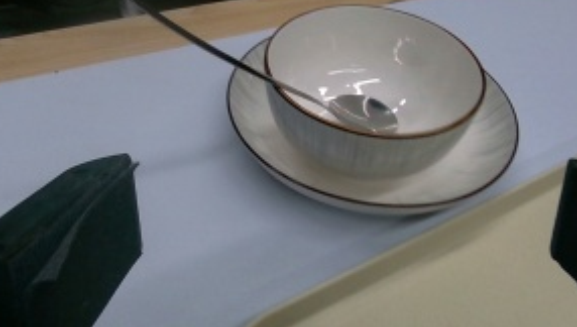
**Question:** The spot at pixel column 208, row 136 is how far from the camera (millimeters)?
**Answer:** 285 mm

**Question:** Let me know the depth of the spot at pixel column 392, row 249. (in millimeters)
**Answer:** 217 mm

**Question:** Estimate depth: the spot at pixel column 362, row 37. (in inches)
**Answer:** 10 in

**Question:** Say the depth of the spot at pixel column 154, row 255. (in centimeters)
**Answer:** 22 cm

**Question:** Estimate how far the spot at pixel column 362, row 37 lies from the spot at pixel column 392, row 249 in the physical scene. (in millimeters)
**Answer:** 130 mm

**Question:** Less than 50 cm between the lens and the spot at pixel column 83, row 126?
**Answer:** Yep

